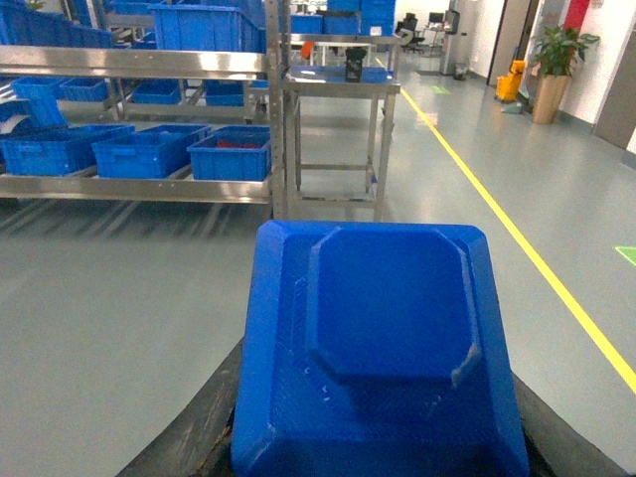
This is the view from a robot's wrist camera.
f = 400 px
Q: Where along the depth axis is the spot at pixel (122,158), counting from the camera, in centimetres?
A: 185.5 cm
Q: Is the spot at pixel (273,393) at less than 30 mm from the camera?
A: no
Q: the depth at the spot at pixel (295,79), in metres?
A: 1.865 m
